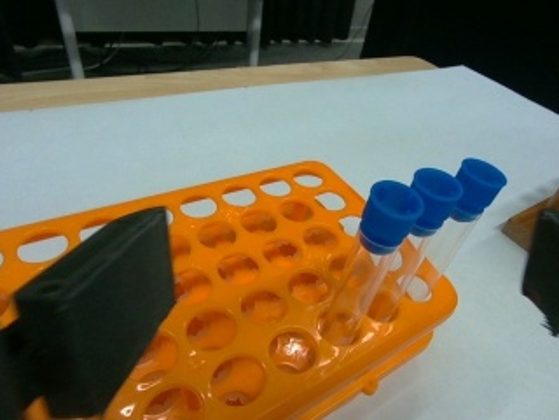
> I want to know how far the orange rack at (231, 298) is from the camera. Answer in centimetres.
15.6cm
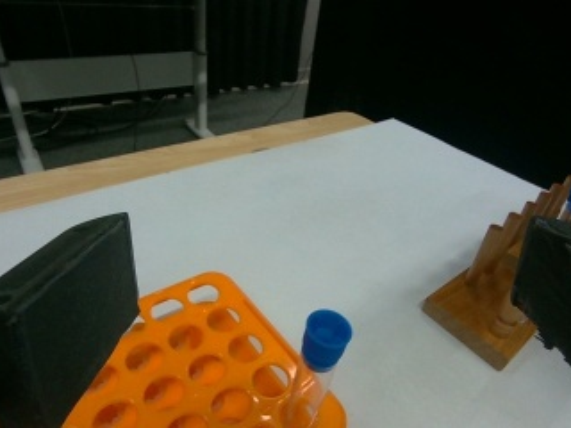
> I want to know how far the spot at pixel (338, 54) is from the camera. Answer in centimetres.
139.5cm
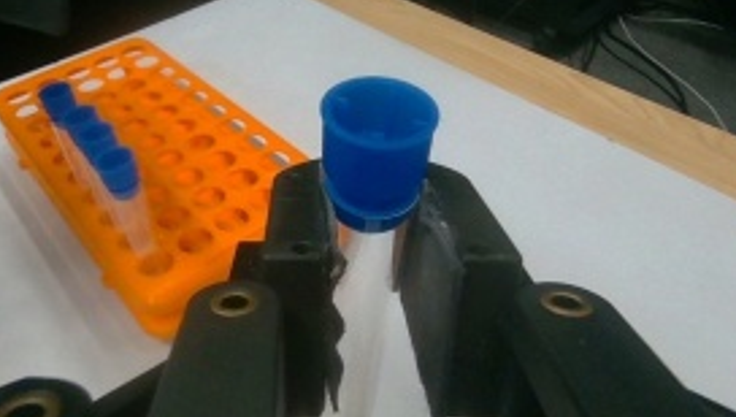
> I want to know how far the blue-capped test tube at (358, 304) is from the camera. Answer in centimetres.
9.0cm
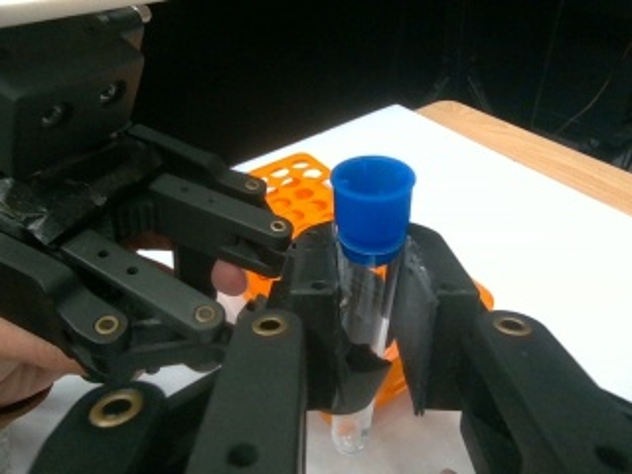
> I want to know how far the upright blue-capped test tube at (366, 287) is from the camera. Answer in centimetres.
8.3cm
